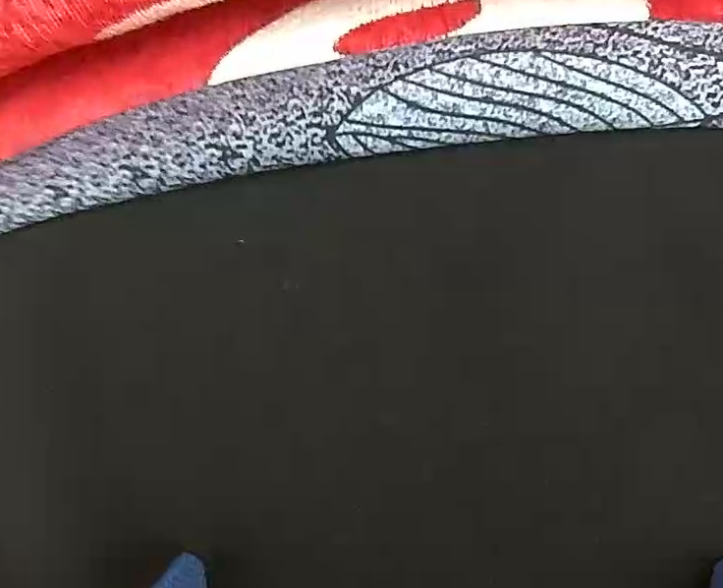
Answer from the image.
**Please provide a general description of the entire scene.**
A broad, plain, very dark surface fills most of the view, bordered above by a curved band of mottled grey material bearing a leaf-like design. Beyond the band lies red, fuzzy fabric with cream-coloured patterning. Blue tips, apparently those of the gripper, are visible at the bottom edge.

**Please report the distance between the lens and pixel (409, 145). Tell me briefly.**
Roughly 12.7 cm from the viewpoint.

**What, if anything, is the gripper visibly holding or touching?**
Nothing is visibly held between the gripper's tips, and any contact with a surface cannot be confirmed.

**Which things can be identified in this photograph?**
The view contains red and cream fabric, a grey patterned band with a leaf motif, a large dark surface, and blue gripper tips.

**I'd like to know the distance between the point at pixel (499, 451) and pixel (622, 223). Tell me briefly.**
Just about 5.1 cm.

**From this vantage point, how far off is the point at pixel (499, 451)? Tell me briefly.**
10.1 cm or so.

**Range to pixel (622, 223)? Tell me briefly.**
Depth: 11.1 cm.

